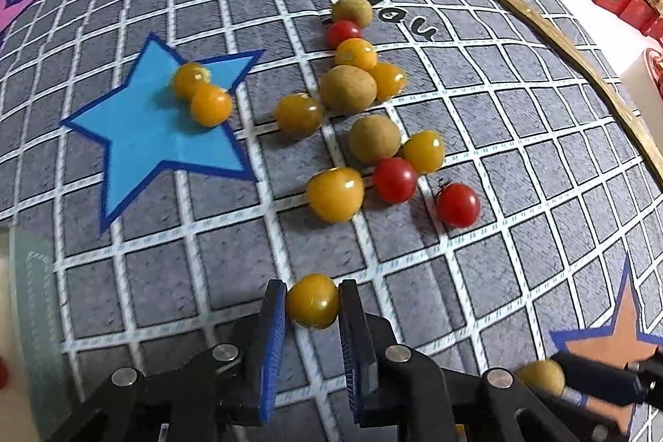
**Starting a slow downward pan at the top of the picture, which would a viewer see before the other: the dark red fruit seen at column 343, row 29 or the red tomato seen at column 394, row 177?**
the dark red fruit

**If the image were displayed upside down on a monitor, which of the yellow cherry tomato seen at column 334, row 192 or the dark red fruit seen at column 343, row 29 would a viewer see further up the screen?**
the yellow cherry tomato

